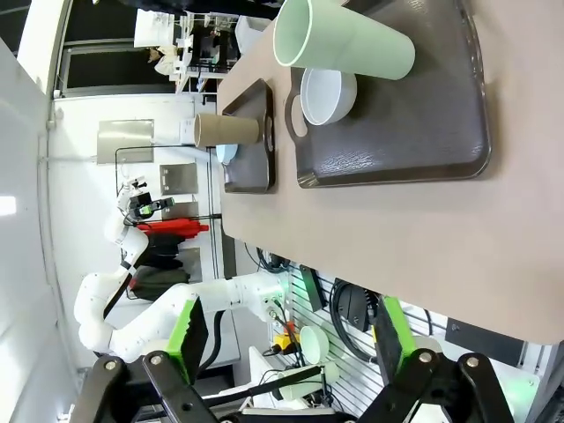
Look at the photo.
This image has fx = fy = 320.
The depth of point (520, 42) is 0.215 m.
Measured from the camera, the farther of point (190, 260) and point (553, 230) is point (190, 260).
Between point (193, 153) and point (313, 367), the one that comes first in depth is point (313, 367).
